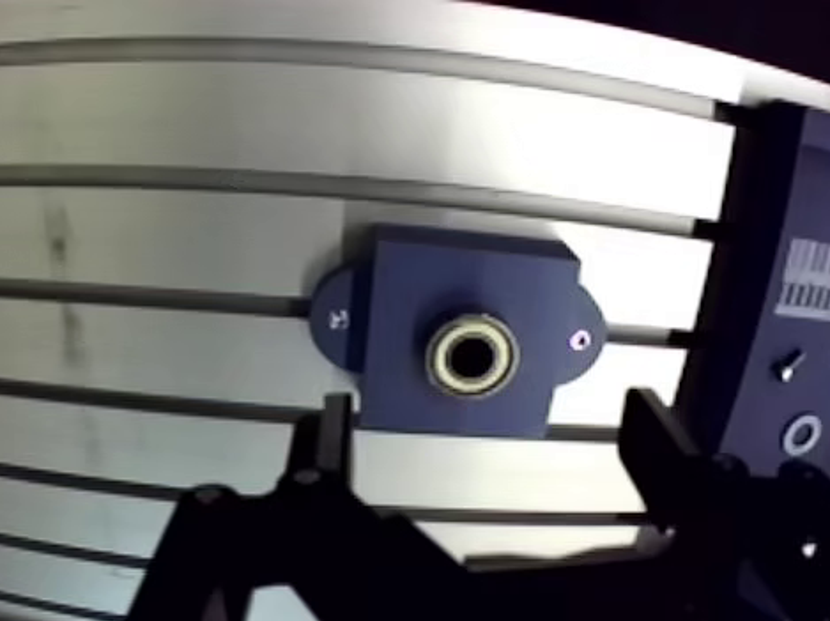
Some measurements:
In terms of depth, which comes first from the camera: the dark tray near 740,266 or the washer near 804,432?
the dark tray

Planning a pinch grasp on the dark blue housing near 406,292: how wide is it? [cm]
8 cm

Estimate the physical length of the dark blue housing near 406,292 from the picture. [cm]
12 cm

What's the range from the camera to the dark blue housing near 406,292? [cm]
24 cm

